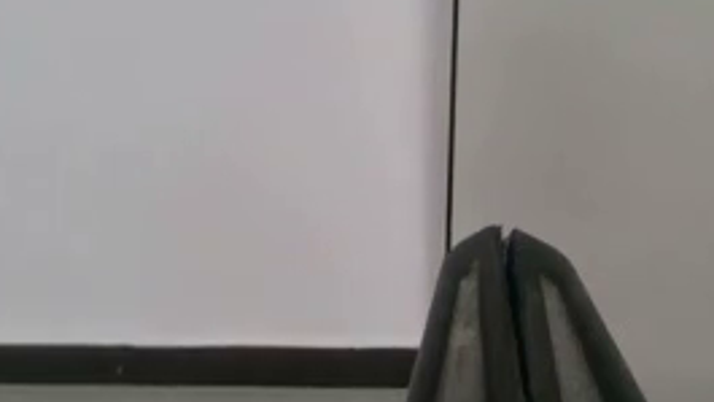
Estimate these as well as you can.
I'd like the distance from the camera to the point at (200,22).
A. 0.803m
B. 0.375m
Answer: A
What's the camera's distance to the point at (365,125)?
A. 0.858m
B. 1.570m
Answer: A
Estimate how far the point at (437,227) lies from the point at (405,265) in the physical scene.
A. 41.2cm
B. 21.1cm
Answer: A
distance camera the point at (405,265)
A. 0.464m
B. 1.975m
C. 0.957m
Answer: C
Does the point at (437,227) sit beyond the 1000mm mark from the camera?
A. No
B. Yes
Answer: A
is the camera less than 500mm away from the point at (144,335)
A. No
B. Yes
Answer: A
